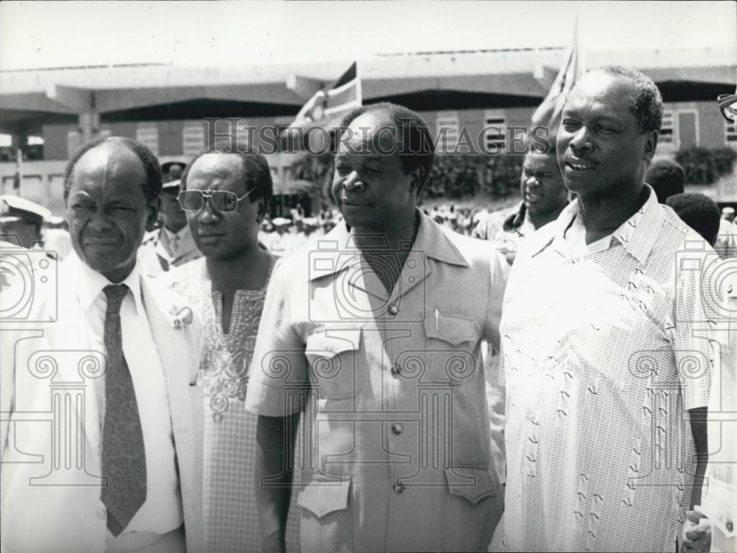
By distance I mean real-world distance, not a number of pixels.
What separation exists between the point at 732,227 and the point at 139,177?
239 centimetres

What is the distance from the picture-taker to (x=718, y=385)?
11.2ft

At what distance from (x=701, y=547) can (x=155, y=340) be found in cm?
211

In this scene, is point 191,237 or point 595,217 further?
point 191,237

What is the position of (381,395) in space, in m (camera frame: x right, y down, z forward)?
(0.04, 0.41, 3.17)

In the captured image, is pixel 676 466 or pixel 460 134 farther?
pixel 460 134

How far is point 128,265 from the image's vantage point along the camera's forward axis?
3429 mm

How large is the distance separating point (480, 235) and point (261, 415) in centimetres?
130

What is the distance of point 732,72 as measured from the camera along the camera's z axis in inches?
148

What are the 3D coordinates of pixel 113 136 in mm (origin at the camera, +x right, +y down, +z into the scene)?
(-1018, -559, 3650)

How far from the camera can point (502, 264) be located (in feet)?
10.7

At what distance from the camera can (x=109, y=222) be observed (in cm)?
339

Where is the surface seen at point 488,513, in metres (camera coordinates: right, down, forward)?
(0.42, 0.82, 3.18)

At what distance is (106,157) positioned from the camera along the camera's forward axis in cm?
341

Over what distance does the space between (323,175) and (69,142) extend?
108 centimetres

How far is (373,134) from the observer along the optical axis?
10.4 feet

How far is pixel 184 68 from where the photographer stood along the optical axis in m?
3.83

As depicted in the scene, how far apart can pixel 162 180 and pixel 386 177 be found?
1.10 meters

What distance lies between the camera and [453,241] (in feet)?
10.6

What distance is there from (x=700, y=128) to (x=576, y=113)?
3.62ft

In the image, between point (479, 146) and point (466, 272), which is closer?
point (466, 272)
